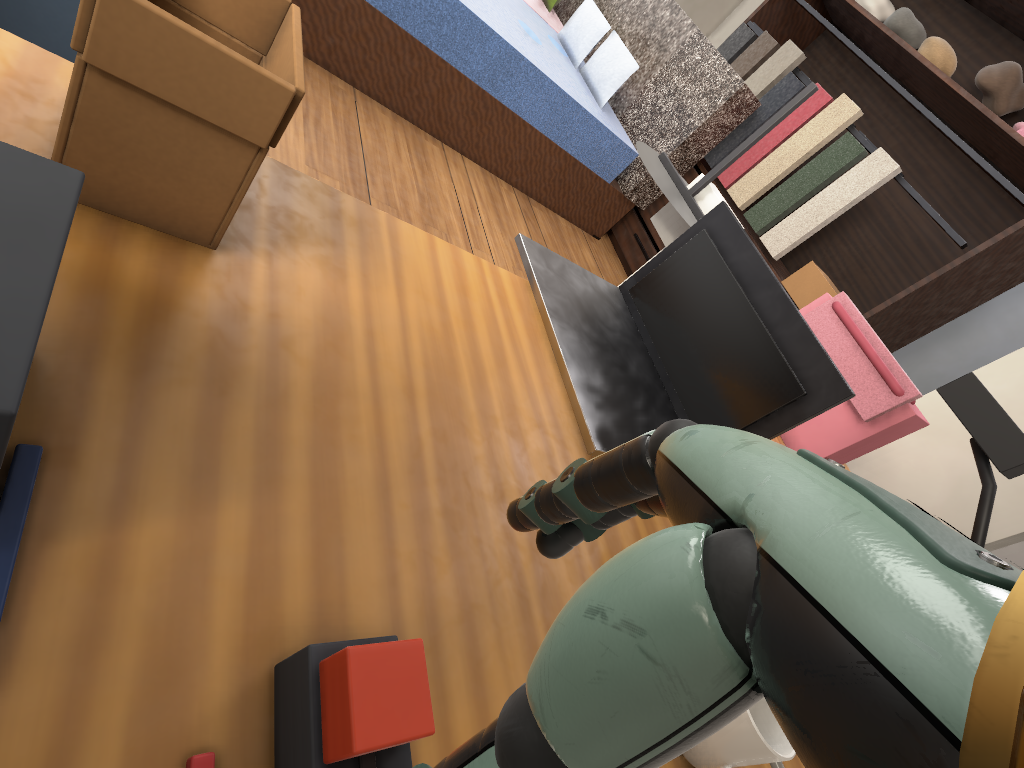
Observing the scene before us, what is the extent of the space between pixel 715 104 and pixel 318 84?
218.2 centimetres

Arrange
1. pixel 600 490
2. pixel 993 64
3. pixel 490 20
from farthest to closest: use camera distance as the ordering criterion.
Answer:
pixel 993 64
pixel 490 20
pixel 600 490

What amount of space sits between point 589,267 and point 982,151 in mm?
2131

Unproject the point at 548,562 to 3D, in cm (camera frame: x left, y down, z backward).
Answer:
(-3.7, 18.3, -55.4)

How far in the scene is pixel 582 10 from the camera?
134.93 inches

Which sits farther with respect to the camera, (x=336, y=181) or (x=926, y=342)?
(x=926, y=342)

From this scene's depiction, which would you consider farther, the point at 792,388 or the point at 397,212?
the point at 397,212

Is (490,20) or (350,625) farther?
(490,20)

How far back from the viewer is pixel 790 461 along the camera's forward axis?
83 millimetres

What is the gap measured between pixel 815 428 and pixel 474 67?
7.506ft

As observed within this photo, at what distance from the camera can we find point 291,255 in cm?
54.6

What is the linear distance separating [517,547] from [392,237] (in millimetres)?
410

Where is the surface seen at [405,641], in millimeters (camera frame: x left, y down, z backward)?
(62, 150, -314)

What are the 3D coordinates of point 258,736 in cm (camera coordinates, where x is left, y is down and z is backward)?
(14.7, 20.4, -31.4)

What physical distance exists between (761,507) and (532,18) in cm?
401.8

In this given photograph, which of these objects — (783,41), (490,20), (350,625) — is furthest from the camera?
(783,41)

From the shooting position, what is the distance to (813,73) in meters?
3.677

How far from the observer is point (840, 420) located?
1271mm

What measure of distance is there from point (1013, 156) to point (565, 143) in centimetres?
213.7

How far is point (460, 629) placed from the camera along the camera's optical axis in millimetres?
442

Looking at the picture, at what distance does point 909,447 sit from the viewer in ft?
5.519

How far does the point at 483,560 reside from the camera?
49.8 centimetres

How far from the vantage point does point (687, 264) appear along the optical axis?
98.9 centimetres
